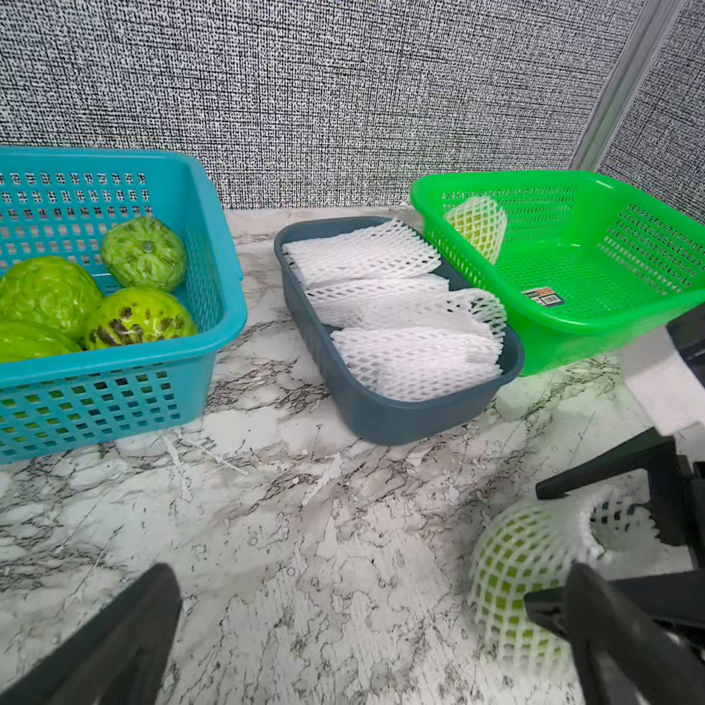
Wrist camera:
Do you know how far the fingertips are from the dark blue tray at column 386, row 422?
0.185 m

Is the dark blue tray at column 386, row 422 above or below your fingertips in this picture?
above

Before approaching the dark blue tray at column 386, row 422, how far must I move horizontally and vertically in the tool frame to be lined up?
right: 0.018 m / down: 0.075 m

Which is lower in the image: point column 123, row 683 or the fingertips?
point column 123, row 683

